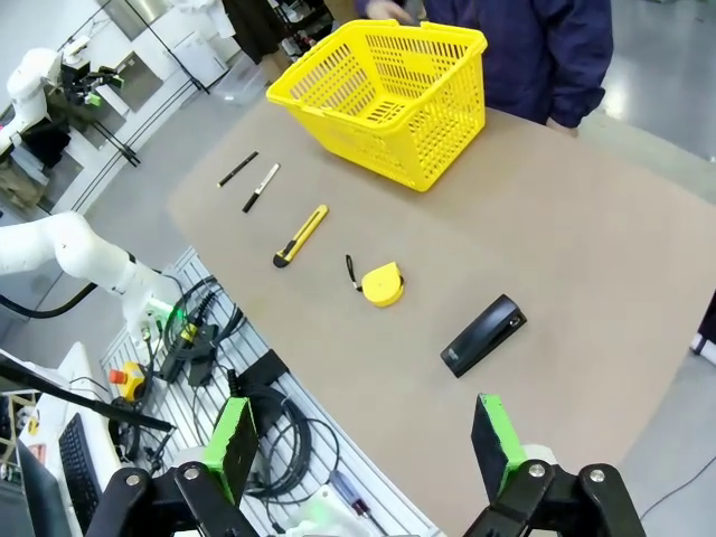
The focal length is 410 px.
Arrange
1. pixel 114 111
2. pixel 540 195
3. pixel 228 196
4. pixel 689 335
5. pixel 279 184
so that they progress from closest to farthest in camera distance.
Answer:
1. pixel 689 335
2. pixel 540 195
3. pixel 279 184
4. pixel 228 196
5. pixel 114 111

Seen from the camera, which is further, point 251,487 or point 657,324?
point 251,487

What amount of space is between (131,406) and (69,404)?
31.8cm

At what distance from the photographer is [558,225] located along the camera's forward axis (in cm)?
54.0

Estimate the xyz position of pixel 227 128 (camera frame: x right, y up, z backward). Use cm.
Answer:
(-104.2, 119.0, -297.3)

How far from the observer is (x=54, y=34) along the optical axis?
8.207ft

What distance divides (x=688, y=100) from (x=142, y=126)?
4570mm

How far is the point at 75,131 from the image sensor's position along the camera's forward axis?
3.158 metres

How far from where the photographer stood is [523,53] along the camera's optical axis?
639 mm

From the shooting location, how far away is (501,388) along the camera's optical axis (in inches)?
18.62

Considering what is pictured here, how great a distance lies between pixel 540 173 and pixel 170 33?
413.7cm

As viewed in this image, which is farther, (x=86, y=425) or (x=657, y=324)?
(x=86, y=425)

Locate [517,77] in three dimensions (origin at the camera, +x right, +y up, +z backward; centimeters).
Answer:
(31.2, 39.2, -68.9)

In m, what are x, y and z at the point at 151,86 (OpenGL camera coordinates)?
(-2.120, 1.954, -3.461)

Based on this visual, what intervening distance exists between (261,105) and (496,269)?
0.884m

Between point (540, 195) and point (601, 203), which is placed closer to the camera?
point (601, 203)

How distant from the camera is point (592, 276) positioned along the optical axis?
484 mm

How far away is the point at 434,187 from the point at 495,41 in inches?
12.74

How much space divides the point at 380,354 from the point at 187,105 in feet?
13.304

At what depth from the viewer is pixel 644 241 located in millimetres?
468

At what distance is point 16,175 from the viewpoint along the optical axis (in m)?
2.770

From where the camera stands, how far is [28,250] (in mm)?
683

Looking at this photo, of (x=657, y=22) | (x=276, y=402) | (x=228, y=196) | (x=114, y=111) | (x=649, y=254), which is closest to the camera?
(x=649, y=254)
